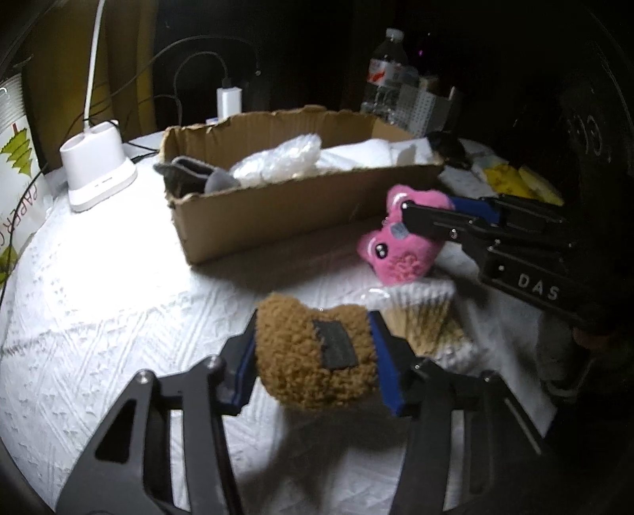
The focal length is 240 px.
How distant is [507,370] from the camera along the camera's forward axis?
13.9 cm

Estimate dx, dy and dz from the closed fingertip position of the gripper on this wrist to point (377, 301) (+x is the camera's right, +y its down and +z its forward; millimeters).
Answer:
(40, -5, 21)

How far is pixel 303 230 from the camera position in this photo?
201 millimetres

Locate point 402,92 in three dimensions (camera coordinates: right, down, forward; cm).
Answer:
(19.3, -36.0, 42.7)

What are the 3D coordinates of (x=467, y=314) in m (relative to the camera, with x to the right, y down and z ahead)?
(0.131, 0.051, 0.175)

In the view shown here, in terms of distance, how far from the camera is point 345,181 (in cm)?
16.8

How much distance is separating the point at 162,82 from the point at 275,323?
55.2cm

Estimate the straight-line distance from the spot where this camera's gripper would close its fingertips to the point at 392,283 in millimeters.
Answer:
64

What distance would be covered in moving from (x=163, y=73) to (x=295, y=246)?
1.615 ft

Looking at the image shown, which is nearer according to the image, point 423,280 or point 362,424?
point 362,424

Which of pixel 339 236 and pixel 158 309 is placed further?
pixel 339 236

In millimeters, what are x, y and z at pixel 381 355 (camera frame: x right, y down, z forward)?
(27, 40, 89)

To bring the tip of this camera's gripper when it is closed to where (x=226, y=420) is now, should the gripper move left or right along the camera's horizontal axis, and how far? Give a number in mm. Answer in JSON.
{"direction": "left", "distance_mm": 48}

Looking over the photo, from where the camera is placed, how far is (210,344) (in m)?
0.132

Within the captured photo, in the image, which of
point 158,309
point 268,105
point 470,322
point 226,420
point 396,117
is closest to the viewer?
point 226,420

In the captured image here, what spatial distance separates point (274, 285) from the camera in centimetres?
17.0

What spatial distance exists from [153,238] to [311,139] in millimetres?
154

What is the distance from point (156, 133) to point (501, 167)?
24.09 inches

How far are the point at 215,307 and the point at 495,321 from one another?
9.23 inches

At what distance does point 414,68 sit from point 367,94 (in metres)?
0.157

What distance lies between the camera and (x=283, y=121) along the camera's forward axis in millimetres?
235

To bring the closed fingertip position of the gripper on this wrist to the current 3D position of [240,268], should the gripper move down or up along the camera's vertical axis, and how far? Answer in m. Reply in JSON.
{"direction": "up", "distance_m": 0.025}

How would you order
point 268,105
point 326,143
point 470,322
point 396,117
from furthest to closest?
point 396,117
point 268,105
point 326,143
point 470,322

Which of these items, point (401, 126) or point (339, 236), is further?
point (401, 126)

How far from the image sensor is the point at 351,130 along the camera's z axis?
283mm

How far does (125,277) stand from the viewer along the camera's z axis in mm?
147

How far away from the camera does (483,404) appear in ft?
0.178
